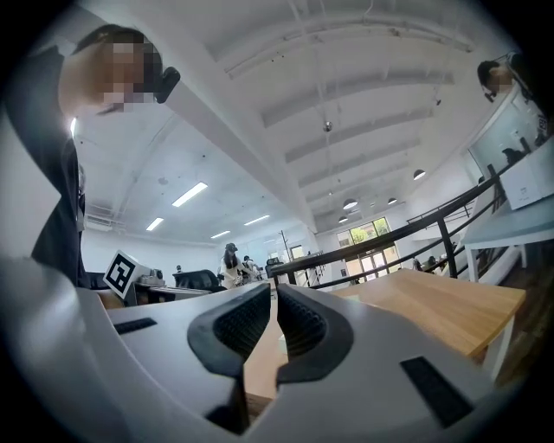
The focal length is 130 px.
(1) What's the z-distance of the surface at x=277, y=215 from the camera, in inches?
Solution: 258.6 inches
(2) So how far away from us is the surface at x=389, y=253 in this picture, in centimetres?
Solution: 650.0 centimetres
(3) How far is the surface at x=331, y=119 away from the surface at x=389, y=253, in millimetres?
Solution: 8234 millimetres
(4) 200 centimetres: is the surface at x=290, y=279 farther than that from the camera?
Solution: No
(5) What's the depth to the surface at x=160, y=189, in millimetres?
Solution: 3225 millimetres
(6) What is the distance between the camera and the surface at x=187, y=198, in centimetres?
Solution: 274.5 centimetres
